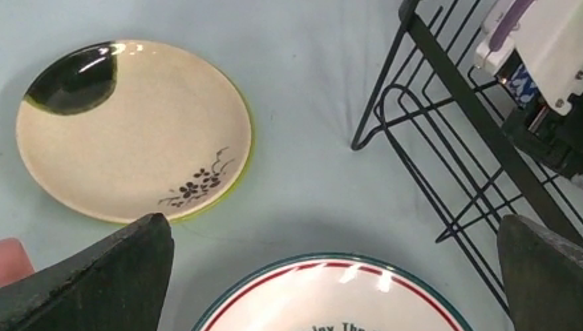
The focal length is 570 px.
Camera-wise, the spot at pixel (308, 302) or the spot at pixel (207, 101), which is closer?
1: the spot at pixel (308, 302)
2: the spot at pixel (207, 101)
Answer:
1: the spot at pixel (308, 302)
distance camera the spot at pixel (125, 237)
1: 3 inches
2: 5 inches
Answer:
2: 5 inches
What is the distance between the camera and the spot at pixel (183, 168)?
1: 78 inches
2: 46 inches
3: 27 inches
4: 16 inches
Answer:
4: 16 inches
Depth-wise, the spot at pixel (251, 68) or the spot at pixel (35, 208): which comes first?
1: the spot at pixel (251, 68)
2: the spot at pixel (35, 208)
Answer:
2: the spot at pixel (35, 208)
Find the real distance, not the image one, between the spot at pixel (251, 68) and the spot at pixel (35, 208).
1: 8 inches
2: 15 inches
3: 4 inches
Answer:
1: 8 inches
